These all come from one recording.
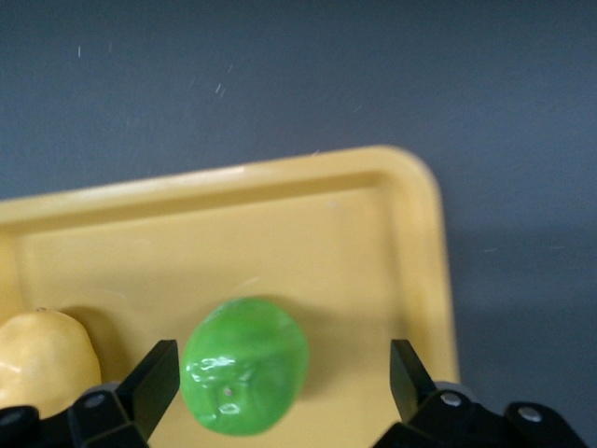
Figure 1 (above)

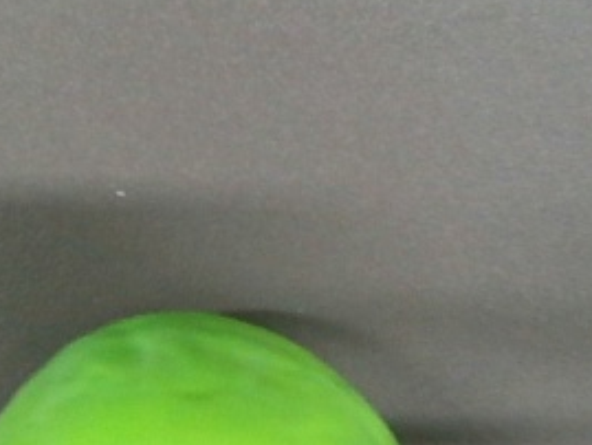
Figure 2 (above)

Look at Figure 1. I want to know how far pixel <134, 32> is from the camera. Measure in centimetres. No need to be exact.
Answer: About 25 cm.
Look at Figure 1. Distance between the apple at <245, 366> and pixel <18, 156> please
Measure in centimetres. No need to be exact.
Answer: They're about 23 cm apart.
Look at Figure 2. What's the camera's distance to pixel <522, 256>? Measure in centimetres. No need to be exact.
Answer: 16 cm or so.
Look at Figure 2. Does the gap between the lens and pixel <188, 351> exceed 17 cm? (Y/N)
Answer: N.
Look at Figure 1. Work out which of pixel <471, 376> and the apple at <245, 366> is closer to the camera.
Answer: That would be the apple at <245, 366>.
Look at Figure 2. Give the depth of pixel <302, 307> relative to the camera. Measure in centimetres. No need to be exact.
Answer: 16 cm, roughly.
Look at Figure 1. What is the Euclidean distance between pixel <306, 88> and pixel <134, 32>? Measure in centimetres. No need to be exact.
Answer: My estimate is 13 cm.
